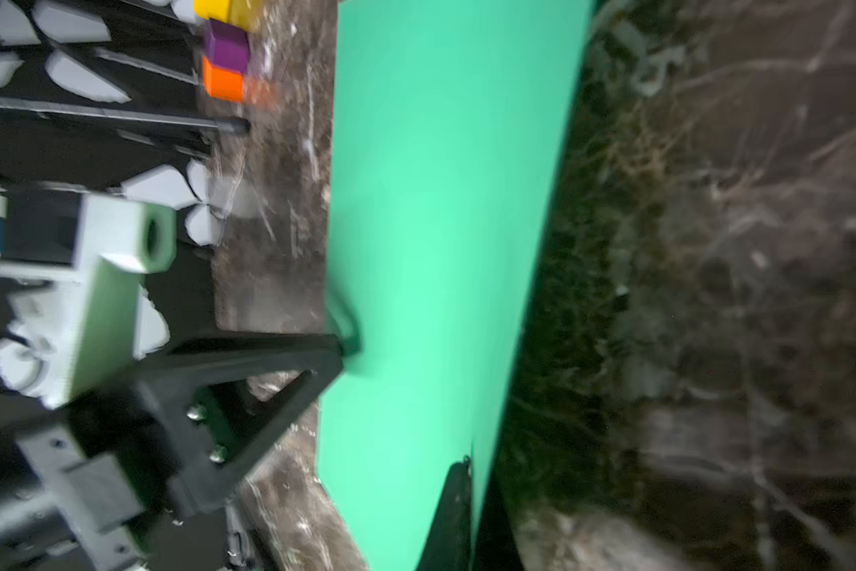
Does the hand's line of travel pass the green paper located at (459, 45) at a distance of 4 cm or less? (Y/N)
N
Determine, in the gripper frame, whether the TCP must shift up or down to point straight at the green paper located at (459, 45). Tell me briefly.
You'd move up.
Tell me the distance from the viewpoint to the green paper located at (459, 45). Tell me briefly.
It's 11.2 cm away.
